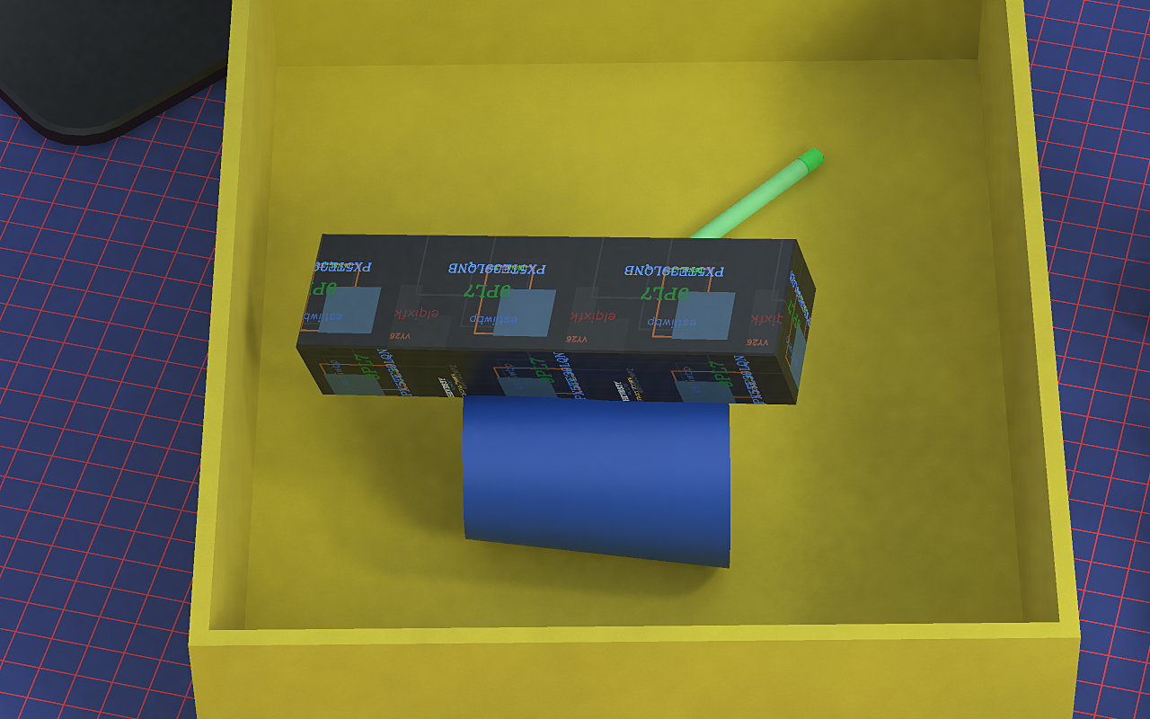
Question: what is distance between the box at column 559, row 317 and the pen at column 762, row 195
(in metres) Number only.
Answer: 0.20

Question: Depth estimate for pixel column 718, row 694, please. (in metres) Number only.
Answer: 1.62

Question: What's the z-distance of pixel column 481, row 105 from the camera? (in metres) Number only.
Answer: 1.93

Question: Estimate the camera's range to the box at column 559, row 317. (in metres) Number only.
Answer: 1.71

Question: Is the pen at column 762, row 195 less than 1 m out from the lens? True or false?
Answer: false

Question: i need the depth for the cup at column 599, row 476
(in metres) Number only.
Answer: 1.72

